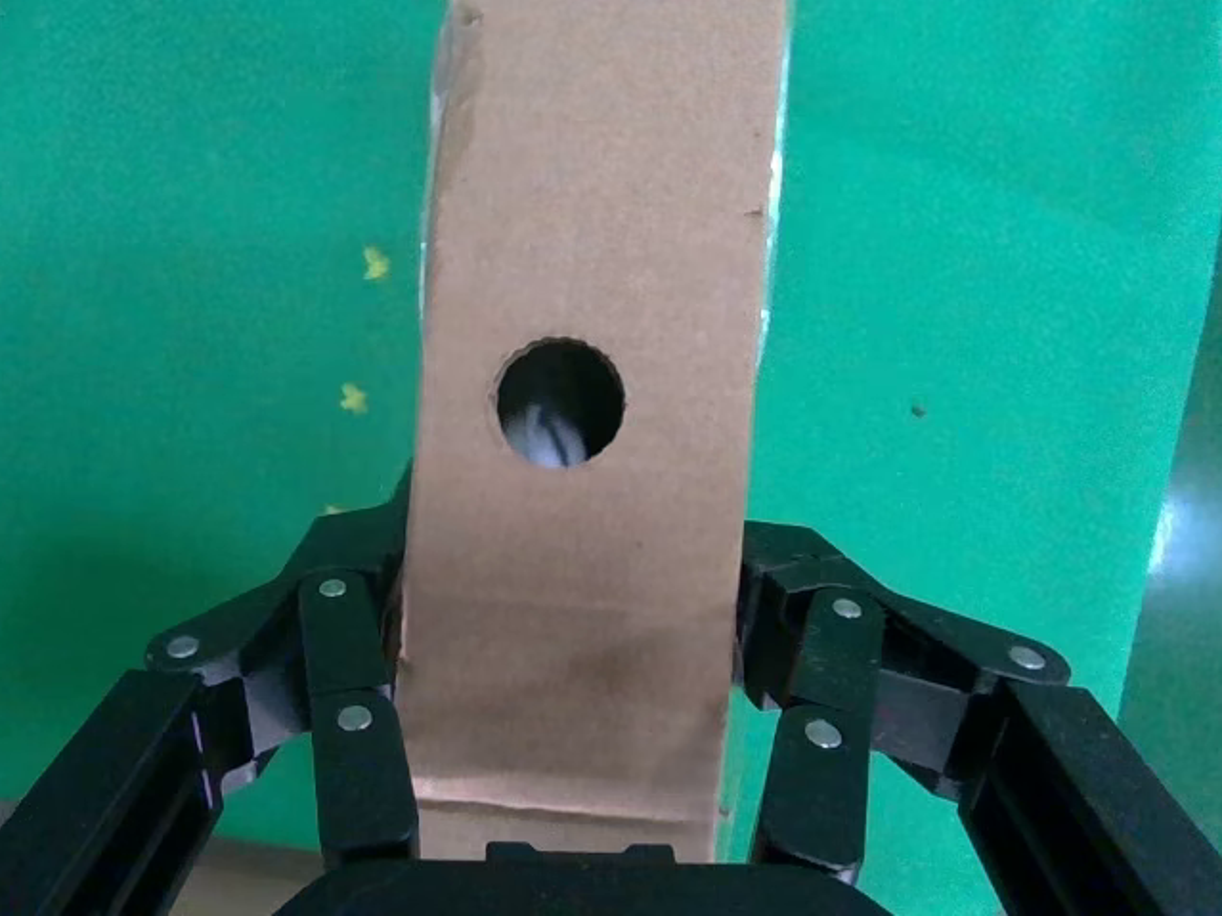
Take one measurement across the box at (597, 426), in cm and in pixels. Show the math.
Actual size ≈ 4.7 cm
Edges: (420, 416), (750, 436)
Size in the image = √((750 − 420)² + (436 − 416)²) = 331 px
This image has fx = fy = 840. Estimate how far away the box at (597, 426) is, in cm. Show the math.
Distance from the camera = focal length × actual size / size in the image = 840 × 4.7 / 331 = 11.9 cm
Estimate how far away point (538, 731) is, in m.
0.119
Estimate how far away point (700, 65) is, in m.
0.118
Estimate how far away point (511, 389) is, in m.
0.119
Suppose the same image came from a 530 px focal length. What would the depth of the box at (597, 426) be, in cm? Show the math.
Distance from the camera = focal length × actual size / size in the image = 530 × 4.7 / 331 = 7.5 cm
